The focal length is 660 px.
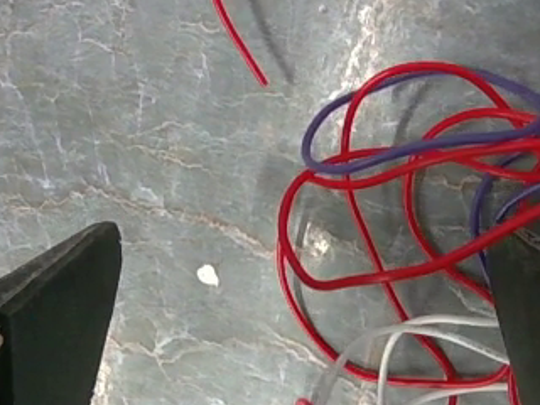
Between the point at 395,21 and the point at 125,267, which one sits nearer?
the point at 395,21

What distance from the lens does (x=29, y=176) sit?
222 mm

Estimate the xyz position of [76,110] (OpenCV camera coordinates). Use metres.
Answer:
(-0.059, -0.029, 0.206)

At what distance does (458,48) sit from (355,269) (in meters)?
0.06

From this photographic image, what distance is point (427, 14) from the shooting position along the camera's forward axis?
0.15 m

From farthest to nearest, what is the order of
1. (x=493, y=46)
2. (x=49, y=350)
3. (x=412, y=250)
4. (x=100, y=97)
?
(x=100, y=97) → (x=412, y=250) → (x=493, y=46) → (x=49, y=350)

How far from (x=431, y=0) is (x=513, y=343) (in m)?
0.08

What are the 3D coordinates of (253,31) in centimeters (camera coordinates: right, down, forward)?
(-0.4, -4.5, 17.0)

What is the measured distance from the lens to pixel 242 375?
0.648 ft

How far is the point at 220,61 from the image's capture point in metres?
0.18

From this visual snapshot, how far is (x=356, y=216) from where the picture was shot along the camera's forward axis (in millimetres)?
167

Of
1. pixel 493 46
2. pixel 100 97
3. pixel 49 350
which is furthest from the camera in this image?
pixel 100 97

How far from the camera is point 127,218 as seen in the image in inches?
8.09

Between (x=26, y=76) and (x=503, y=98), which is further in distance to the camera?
(x=26, y=76)

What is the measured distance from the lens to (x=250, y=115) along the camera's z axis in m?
0.18

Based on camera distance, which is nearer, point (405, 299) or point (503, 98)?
point (503, 98)

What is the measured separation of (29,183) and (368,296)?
121 mm

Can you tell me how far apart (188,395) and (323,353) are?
2.03 inches

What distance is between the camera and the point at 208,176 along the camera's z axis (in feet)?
0.61

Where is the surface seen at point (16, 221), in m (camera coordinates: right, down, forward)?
(-0.086, 0.006, 0.230)

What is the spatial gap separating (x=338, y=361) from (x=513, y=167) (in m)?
0.07

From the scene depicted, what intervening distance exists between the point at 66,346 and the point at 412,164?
0.277ft

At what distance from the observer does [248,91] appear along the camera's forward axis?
175 millimetres
